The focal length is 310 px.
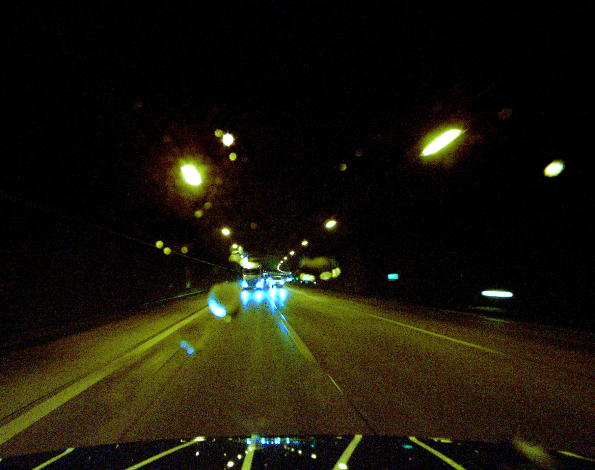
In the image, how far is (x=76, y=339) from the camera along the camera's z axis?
782 cm

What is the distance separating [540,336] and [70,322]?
1415 cm

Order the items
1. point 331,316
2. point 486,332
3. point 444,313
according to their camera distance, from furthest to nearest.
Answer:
1. point 444,313
2. point 331,316
3. point 486,332

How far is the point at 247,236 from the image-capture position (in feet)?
96.3

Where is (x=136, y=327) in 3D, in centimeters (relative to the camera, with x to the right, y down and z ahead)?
(-559, 316, 974)

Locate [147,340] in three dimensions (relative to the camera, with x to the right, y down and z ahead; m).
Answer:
(-4.13, 2.86, 7.70)

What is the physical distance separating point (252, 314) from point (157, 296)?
27.6 ft

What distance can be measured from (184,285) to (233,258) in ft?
79.0

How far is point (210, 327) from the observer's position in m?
9.92

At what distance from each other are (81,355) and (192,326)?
4.29 meters

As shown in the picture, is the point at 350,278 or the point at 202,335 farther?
the point at 350,278

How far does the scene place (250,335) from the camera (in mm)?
8560

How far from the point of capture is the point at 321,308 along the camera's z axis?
645 inches

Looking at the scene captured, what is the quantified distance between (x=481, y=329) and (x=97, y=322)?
1319 centimetres

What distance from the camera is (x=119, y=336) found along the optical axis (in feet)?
26.8

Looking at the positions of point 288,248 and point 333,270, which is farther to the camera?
point 333,270

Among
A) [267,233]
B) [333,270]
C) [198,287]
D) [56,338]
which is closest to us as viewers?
[56,338]

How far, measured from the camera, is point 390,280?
23.1 metres

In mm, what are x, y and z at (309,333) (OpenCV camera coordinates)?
(345, 2908, 8949)

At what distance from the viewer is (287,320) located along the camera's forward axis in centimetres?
1192

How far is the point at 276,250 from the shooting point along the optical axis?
37.4m

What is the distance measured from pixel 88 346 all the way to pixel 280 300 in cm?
1581

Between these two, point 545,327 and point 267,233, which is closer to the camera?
point 545,327
